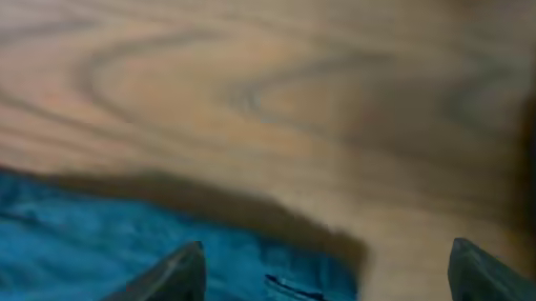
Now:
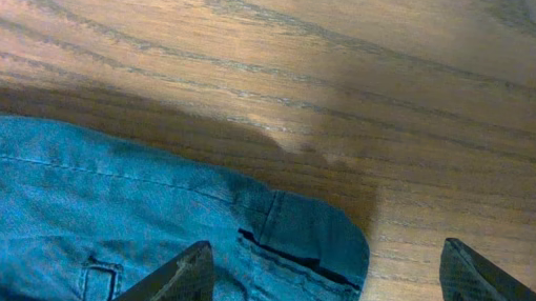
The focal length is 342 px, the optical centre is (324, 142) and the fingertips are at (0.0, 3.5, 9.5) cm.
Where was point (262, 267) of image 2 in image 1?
out of view
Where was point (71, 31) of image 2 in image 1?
[138, 133]
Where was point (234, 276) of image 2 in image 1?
out of view
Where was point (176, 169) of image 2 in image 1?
[221, 234]
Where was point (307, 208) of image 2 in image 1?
[314, 258]
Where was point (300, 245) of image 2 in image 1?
[309, 284]
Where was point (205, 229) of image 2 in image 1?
[242, 277]
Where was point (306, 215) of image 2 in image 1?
[313, 263]
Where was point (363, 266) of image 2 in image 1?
[354, 298]
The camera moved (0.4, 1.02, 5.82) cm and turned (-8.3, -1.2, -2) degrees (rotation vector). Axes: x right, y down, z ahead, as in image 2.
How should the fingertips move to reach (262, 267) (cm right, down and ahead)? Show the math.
Same point in image 1: out of view, so can't triangulate
Depth by eye ~ 13.3 cm
Right of the camera = (x - centre x) * depth / focal length = (262 - 324) * 13.3 / 342 = -2.4 cm
Down from the camera = (y - centre y) * depth / focal length = (267 - 142) * 13.3 / 342 = 4.9 cm
Offset = (right, down, depth) - fingertips = (-2.4, 4.9, 13.3) - (0.0, 3.5, 9.5) = (-2.4, 1.4, 3.8) cm
Between the fingers? no
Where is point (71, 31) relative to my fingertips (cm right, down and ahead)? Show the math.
Same point in image 1: (138, 133)
Lens distortion: small
Corrected for the turn = (138, 133) rotated by (8.3, 1.2, 2) degrees = (146, 77)
Disparity in x = 146 - 71 = 75 px
Pixels from centre = 146 - 324 = -178 px
Depth = (focal length * move right - pixels from centre * move ahead) / disparity = (342 * 0.4 - (-178) * 5.82) / 75 = (136.8 - (-1035.96)) / 75 = 1172.76 / 75 = 15.6 cm
Right of the camera ~ -11.7 cm
Down from the camera ~ -5.2 cm
Offset = (right, down, depth) - fingertips = (-11.7, -5.2, 15.6) - (0.0, 3.5, 9.5) = (-11.7, -8.7, 6.1) cm
Between the fingers? no
